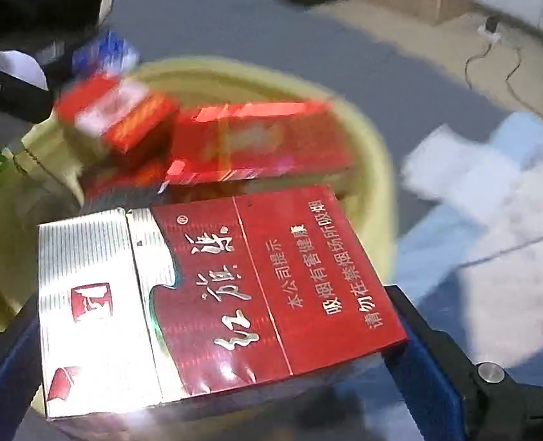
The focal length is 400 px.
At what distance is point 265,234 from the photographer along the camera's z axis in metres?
0.107

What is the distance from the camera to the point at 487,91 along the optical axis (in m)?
1.168

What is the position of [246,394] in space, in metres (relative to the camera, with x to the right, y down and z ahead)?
(-0.005, 0.041, 0.086)

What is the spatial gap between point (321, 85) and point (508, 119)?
0.583 feet

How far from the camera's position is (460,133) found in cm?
29.5

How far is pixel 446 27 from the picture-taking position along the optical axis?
1486 mm

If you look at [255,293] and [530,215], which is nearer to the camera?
[255,293]

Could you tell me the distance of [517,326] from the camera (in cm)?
19.1

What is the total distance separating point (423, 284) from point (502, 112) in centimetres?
20.1

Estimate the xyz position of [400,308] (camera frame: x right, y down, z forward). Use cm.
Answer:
(3.5, 2.4, 10.2)

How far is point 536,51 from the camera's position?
4.475ft

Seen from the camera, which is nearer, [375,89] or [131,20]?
[375,89]

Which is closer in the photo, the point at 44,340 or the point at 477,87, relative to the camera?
the point at 44,340

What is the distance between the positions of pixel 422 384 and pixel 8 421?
0.096 m

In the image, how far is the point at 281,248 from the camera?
0.105 metres

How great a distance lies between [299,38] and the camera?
421 mm

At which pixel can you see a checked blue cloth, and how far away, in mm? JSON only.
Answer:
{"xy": [534, 230], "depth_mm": 228}

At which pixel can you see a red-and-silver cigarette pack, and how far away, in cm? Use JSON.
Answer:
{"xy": [212, 294], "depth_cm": 9.5}

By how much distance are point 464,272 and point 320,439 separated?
128mm
